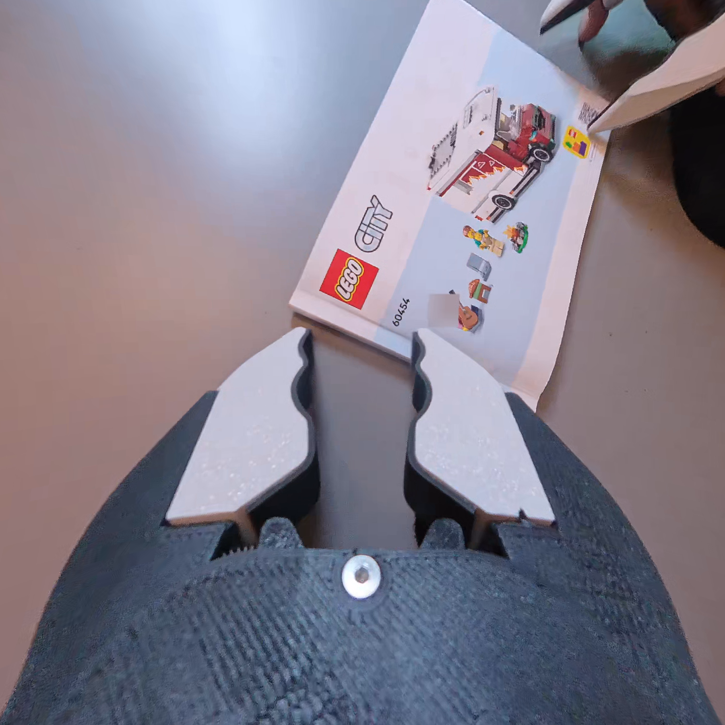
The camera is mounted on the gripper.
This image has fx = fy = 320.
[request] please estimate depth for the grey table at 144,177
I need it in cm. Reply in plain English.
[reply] Measured from the camera, the grey table at 144,177 is 14.0 cm away.
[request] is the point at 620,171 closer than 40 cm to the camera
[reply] yes
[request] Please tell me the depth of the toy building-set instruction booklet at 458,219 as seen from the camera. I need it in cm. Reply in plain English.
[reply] From the lens, the toy building-set instruction booklet at 458,219 is about 17.0 cm away.
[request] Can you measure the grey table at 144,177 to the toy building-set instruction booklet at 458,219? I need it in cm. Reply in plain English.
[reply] distance from the grey table at 144,177 to the toy building-set instruction booklet at 458,219 is roughly 14.9 cm
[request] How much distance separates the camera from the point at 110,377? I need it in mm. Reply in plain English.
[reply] The range from the camera to the point at 110,377 is 129 mm.
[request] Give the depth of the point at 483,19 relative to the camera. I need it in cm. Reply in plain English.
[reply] The camera is separated from the point at 483,19 by 19.0 cm.
